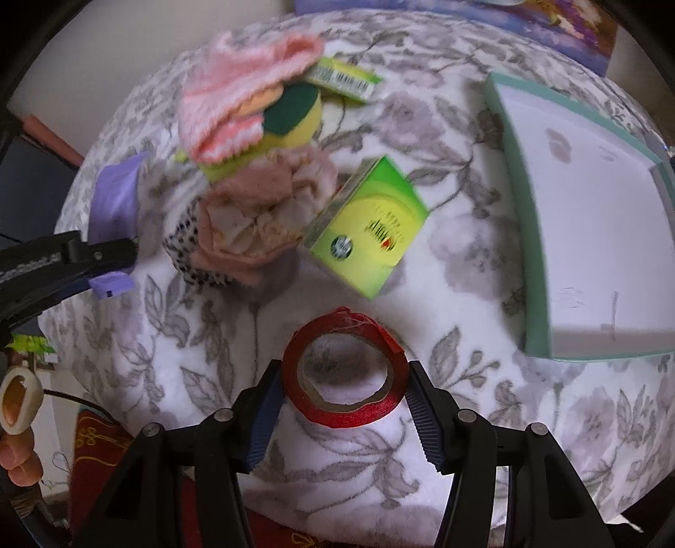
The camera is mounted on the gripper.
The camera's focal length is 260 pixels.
Of the point at (163, 279) and the point at (285, 107), the more distant from the viewpoint is the point at (163, 279).
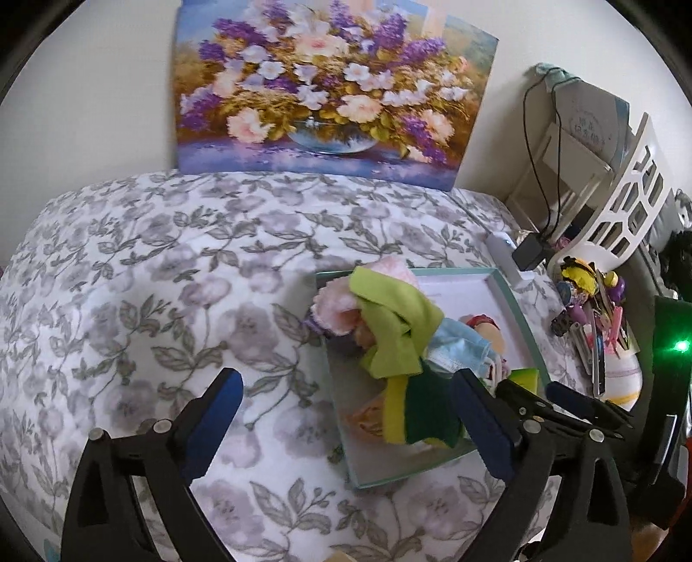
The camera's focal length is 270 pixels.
Of the point at (321, 455) and the point at (227, 294), the more distant from the viewpoint is the point at (227, 294).
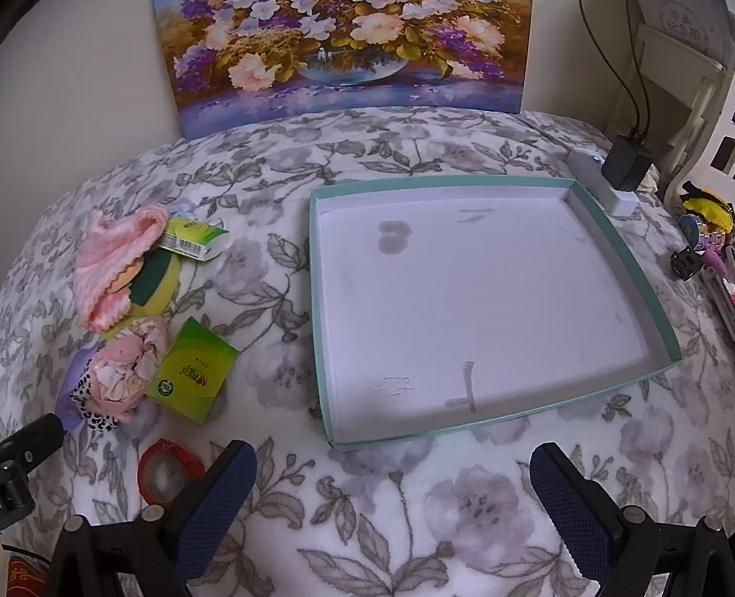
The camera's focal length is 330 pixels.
Of the point at (540, 234) and the point at (448, 379), the more distant from the viewpoint is the point at (540, 234).
